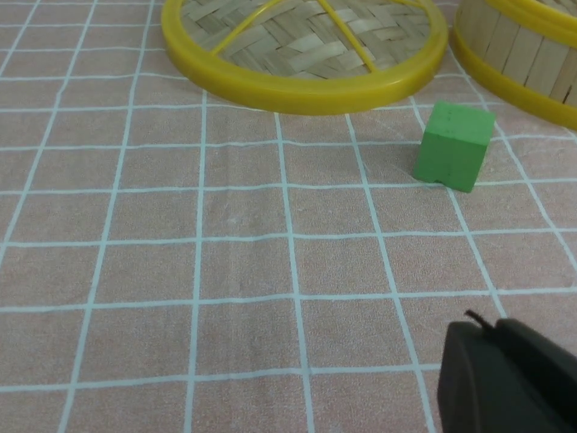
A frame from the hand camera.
(1) How far does the lid at (304, 89) lie from the point of view of this shot?
Solution: around 13.9 inches
(2) So is the spot at pixel (438, 325) further from the camera than 20 inches, would you say? Answer yes or no.
Solution: no
(3) The spot at pixel (138, 298) or the spot at pixel (352, 146): which one is farther away from the camera?
Solution: the spot at pixel (352, 146)
(4) What's nearer the camera in this picture, the spot at pixel (31, 82) or the spot at pixel (71, 366)?
Solution: the spot at pixel (71, 366)
(5) Estimate the distance that separates the spot at pixel (395, 87) and the spot at pixel (31, 82).
Solution: around 9.6 inches
(6) camera to the spot at pixel (395, 87) distance pls
Solution: around 14.5 inches
(7) How distant is the lid at (304, 89) from the spot at pixel (71, 366)?
Solution: around 8.6 inches
